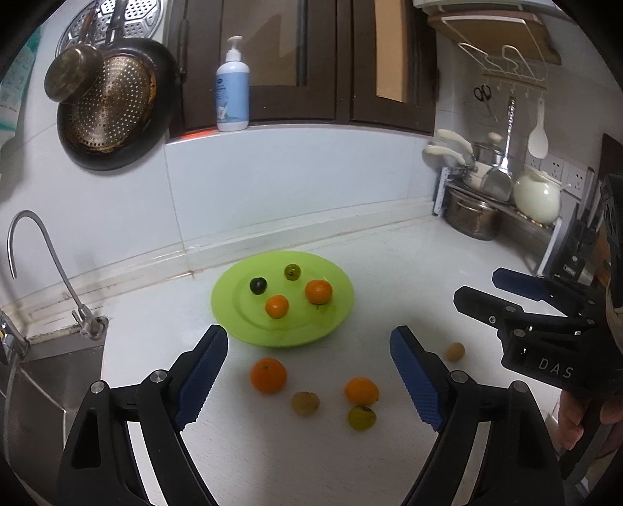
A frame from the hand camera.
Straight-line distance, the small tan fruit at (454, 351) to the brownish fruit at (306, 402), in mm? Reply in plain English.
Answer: approx 202mm
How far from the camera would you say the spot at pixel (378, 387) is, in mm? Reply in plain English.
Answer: Looks like 247mm.
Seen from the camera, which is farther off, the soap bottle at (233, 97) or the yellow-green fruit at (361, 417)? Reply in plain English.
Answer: My answer is the soap bottle.
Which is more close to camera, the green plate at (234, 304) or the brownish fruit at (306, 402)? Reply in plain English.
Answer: It looks like the brownish fruit is nearer.
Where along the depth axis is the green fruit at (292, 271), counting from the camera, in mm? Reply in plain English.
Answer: I'd estimate 395mm.
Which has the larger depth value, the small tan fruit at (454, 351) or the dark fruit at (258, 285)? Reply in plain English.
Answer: The dark fruit is farther.
